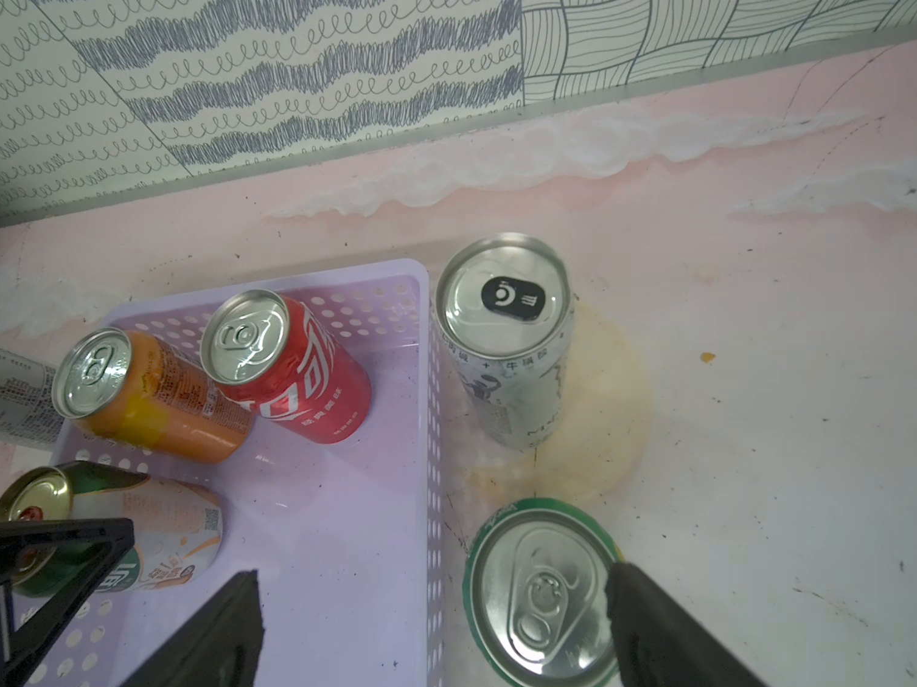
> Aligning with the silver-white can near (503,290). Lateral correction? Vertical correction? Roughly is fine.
Right 3 cm; up 4 cm.
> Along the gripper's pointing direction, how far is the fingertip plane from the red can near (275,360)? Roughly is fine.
~13 cm.
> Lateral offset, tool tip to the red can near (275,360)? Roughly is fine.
Left 8 cm.
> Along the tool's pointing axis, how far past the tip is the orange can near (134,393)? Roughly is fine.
~14 cm.
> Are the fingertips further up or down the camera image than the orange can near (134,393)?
Down.
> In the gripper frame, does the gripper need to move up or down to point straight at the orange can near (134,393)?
Down.
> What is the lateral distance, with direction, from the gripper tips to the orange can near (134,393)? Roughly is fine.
Left 17 cm.
